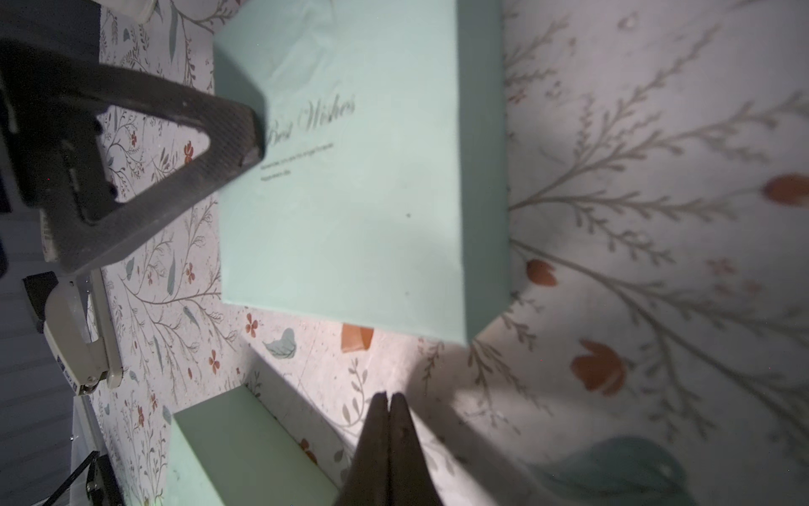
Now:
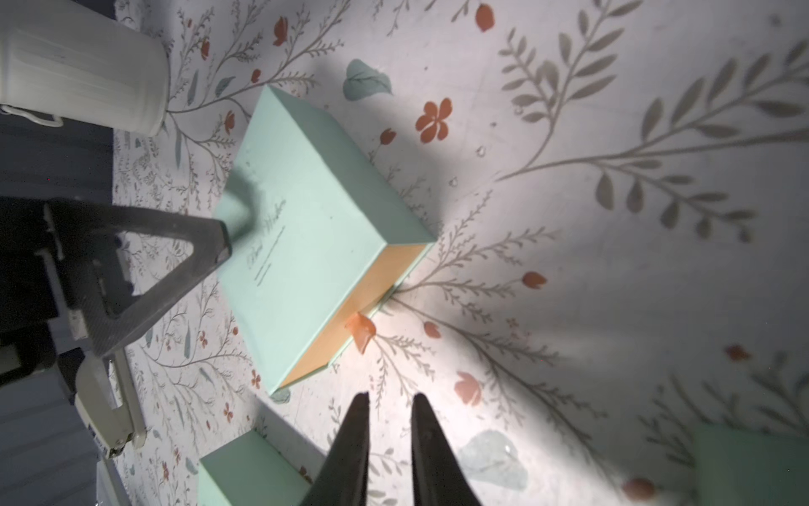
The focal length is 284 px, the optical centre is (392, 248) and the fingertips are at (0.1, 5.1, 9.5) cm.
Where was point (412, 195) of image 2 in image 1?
[535, 55]
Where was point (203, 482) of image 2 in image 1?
[176, 441]
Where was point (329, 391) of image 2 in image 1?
[351, 350]
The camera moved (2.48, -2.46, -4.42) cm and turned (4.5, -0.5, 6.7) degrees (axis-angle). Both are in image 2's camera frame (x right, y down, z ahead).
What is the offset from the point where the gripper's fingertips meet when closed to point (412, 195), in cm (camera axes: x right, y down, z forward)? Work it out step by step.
Same point in image 1: (535, 55)
Lens distortion: small
Without the rotation = (535, 55) rotated by (-4.5, 0.5, -6.7) degrees = (510, 71)
Disparity in y = 71 - 195 = -124 px
Pixels from centre = 71 - 248 = -177 px
Depth = (focal length * move down - pixels from centre * move ahead) / disparity = (284 * (-2.46) - (-177) * (-4.42)) / (-124) = (-698.64 - 782.34) / (-124) = -1480.98 / (-124) = 11.9 cm
Right of the camera = (x - centre x) * depth / focal length = (412 - 392) * 11.9 / 284 = 0.8 cm
Down from the camera = (y - centre y) * depth / focal length = (195 - 248) * 11.9 / 284 = -2.2 cm
From the fingertips = (right, down, depth) - fingertips = (0.8, -2.2, 11.9) - (0.1, 5.1, 9.5) = (0.7, -7.3, 2.4) cm
Between the fingers? no
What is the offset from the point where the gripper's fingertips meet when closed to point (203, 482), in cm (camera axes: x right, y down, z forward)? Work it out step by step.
Same point in image 1: (176, 441)
Lens distortion: small, but non-square pixels can throw off triangulation
Estimated depth: about 16.9 cm
Right of the camera: about -11.3 cm
Down from the camera: about 13.0 cm
From the fingertips = (right, down, depth) - fingertips = (-11.3, 13.0, 16.9) - (0.1, 5.1, 9.5) = (-11.4, 7.9, 7.4) cm
Between the fingers? no
